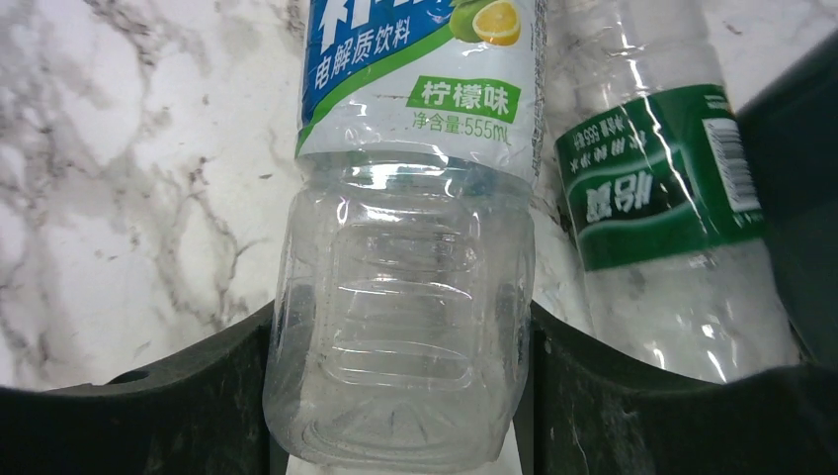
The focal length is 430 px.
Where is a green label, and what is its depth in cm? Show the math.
Pixel: (655, 175)
Edge pixels: (638, 99), (676, 253)
Apparent span = √((676 − 638)² + (253 − 99)²) = 159 px
Real span ≈ 5.4 cm
Depth = focal length × real span ÷ apparent span = 430 × 5.4 ÷ 159 = 14.6 cm
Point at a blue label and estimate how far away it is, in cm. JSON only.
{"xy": [362, 30], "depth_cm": 9.7}
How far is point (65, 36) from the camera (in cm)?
23.8
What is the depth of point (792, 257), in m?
0.16
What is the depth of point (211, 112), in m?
0.22
